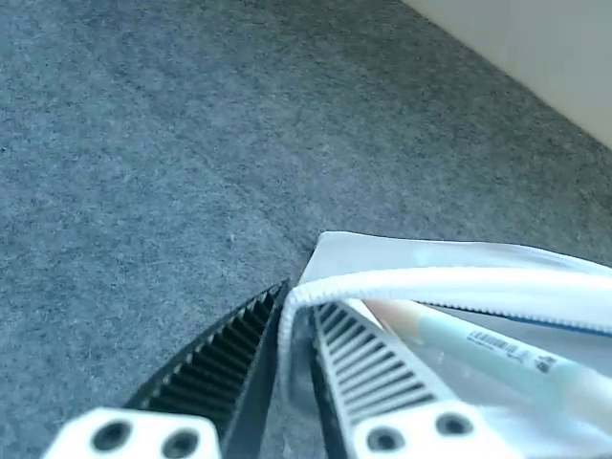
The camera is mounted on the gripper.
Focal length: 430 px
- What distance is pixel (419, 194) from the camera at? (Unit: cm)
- 36.6 centimetres
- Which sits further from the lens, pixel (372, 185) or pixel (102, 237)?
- pixel (372, 185)
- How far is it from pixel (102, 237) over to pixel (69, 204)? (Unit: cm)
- 3.5 centimetres
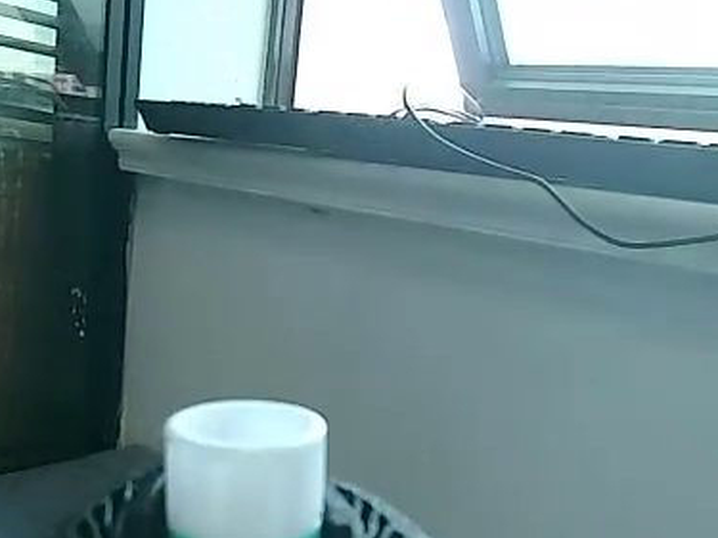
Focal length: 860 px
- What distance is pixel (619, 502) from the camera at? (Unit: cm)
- 47.0 centimetres
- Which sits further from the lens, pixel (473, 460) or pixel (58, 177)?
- pixel (58, 177)
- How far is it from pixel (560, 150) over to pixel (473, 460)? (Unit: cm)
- 20.2 centimetres
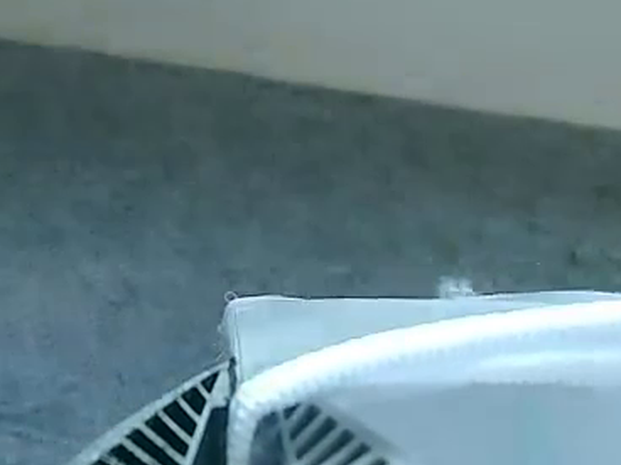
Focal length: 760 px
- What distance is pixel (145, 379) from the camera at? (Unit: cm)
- 33.4 centimetres
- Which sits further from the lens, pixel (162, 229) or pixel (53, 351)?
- pixel (162, 229)
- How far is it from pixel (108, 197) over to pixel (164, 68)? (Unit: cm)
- 15.7 centimetres
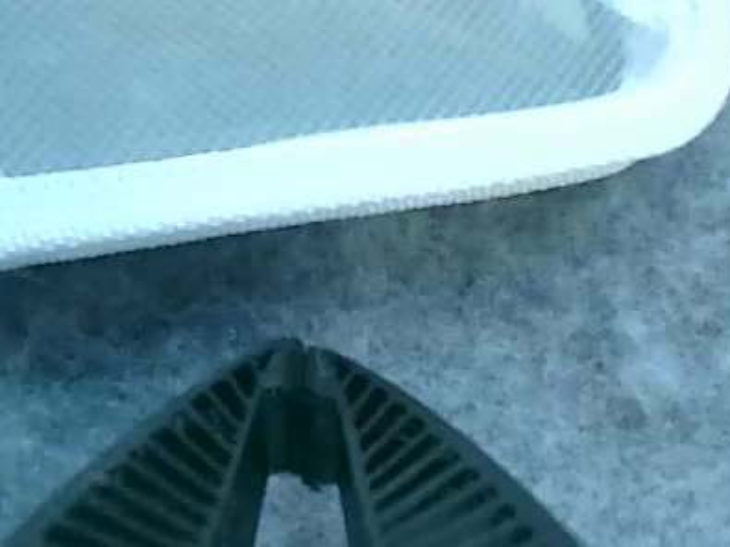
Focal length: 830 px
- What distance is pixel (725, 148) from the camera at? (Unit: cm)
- 15.4 centimetres
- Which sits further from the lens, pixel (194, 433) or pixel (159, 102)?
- pixel (159, 102)
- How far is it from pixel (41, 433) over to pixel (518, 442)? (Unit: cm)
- 7.9 centimetres
